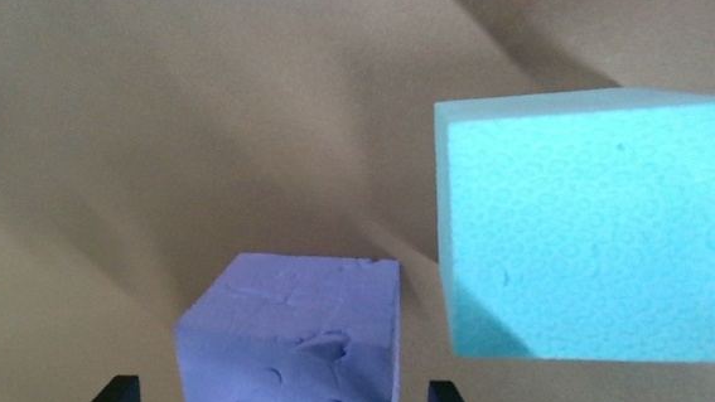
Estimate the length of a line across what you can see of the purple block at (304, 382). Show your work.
Actual size ≈ 6.1 cm
Edge pixels: (180, 376), (397, 388)
Size in pixels = √((397 - 180)² + (388 - 376)²) = 217 px
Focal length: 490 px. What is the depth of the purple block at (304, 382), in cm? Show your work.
Depth = focal length · actual size / size in pixels = 490 · 6.1 / 217 = 13.8 cm
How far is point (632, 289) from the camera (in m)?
0.107
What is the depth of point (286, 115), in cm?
17.2
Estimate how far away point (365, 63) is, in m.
0.163
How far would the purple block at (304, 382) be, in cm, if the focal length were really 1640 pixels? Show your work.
Depth = focal length · actual size / size in pixels = 1640 · 6.1 / 217 = 46.1 cm
